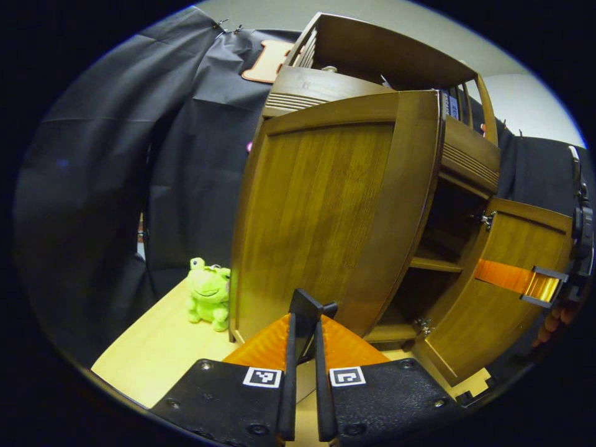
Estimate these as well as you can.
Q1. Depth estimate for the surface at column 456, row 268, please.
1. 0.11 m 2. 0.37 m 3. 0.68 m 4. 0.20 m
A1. 2

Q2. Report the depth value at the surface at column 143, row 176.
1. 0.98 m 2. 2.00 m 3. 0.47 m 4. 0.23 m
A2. 3

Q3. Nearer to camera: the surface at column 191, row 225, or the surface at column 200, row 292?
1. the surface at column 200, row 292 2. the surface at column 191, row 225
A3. 1

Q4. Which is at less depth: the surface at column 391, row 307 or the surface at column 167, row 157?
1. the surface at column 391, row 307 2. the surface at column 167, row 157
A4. 2

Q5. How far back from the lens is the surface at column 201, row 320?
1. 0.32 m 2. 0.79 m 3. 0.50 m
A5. 3

